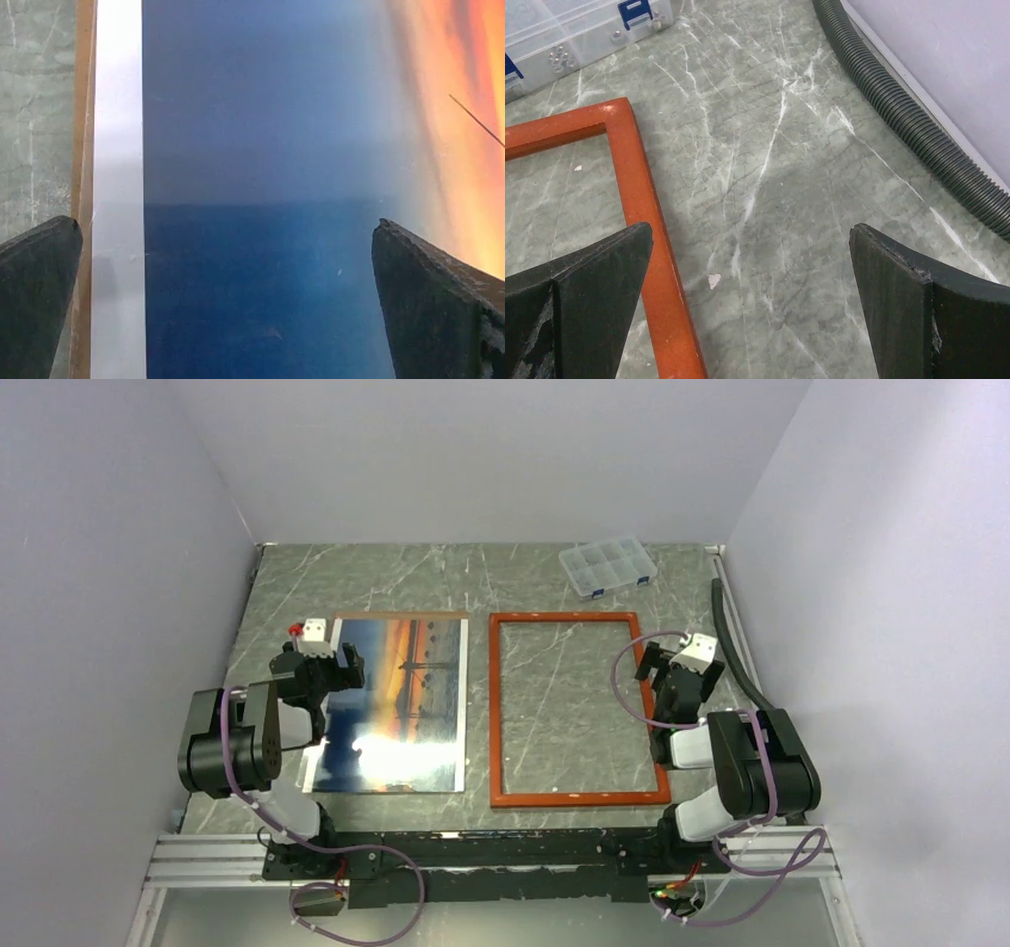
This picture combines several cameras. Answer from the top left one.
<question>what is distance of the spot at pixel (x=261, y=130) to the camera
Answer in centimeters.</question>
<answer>about 19.0 cm</answer>
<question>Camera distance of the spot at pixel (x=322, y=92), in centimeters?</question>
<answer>about 19.7 cm</answer>
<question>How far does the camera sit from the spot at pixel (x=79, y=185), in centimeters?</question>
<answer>about 17.9 cm</answer>
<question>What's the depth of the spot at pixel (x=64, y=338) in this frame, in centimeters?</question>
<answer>about 16.4 cm</answer>
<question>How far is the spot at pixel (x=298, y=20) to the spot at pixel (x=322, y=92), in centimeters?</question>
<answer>about 3.2 cm</answer>
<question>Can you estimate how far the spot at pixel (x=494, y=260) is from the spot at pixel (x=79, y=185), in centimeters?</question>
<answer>about 14.5 cm</answer>
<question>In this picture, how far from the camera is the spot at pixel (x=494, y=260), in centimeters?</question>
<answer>about 18.4 cm</answer>
